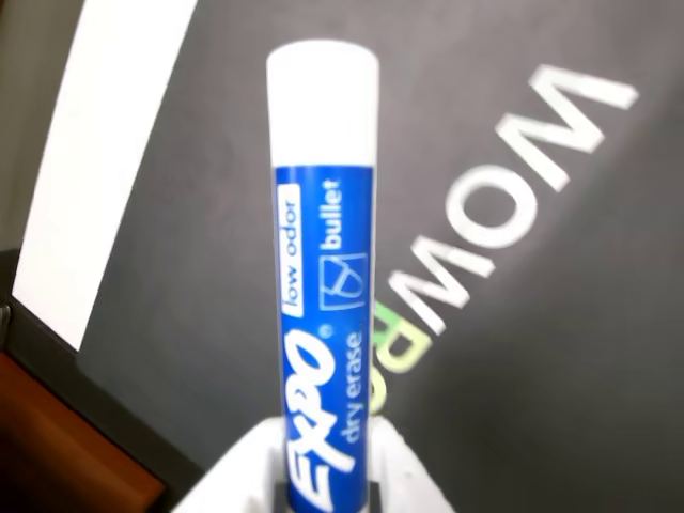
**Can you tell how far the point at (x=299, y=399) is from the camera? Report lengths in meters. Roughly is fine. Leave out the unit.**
0.08

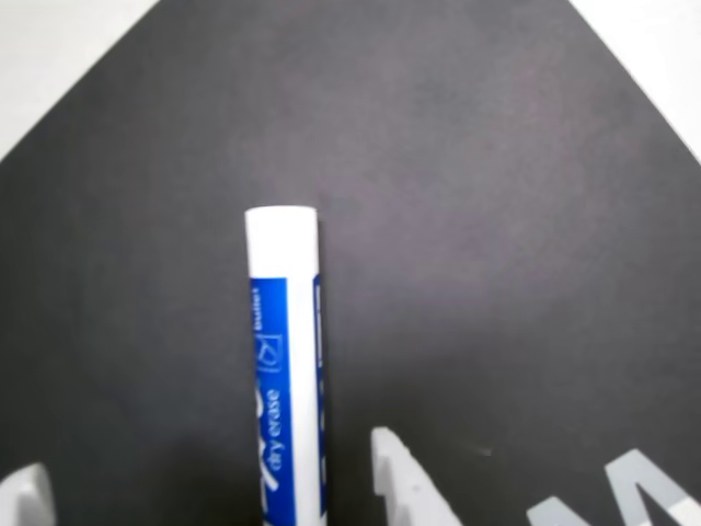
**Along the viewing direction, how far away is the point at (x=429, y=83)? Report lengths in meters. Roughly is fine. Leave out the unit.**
0.10

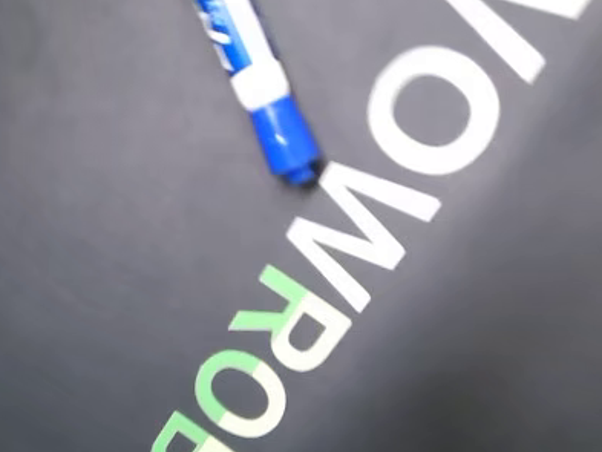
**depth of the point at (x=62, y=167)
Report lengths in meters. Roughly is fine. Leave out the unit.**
0.21

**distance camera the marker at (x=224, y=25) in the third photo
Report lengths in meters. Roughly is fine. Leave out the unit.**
0.17

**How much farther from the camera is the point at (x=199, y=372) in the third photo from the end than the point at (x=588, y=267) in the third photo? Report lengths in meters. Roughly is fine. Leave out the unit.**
0.09

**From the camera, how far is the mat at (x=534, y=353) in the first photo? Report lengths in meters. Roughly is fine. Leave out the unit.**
0.19

